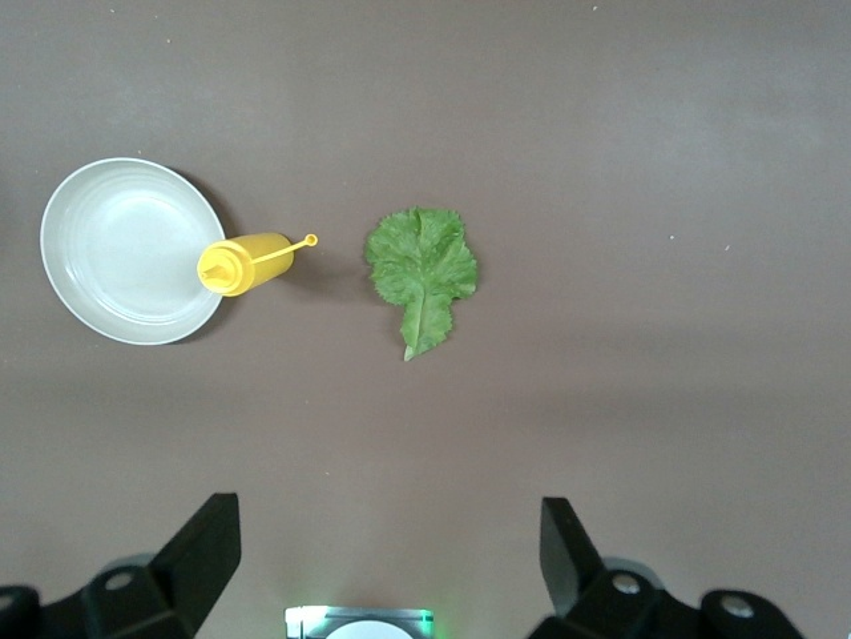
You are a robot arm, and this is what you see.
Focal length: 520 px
Prompt: From the camera's view, the yellow squeeze bottle located at (234, 265) is on which side of the leaf located at (420, 258): left or right?
Response: left

Prompt: If the yellow squeeze bottle located at (234, 265) slid steadily leftward across the picture while the leaf located at (420, 258) stayed put, would their side-to-side gap shrink at first?
Response: no

